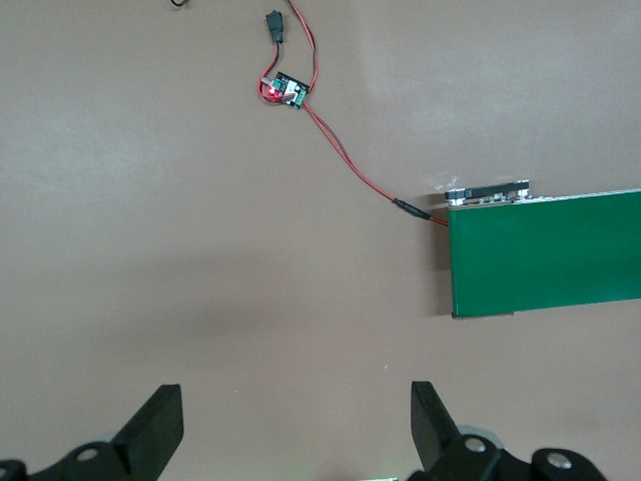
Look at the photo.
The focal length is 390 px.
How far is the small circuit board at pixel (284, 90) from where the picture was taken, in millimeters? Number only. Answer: 541
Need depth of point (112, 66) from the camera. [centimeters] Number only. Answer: 54.9
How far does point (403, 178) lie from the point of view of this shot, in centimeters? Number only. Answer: 57.0
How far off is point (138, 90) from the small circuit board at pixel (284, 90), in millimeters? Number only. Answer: 213
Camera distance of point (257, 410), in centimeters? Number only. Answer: 64.6
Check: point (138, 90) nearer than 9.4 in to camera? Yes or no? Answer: no
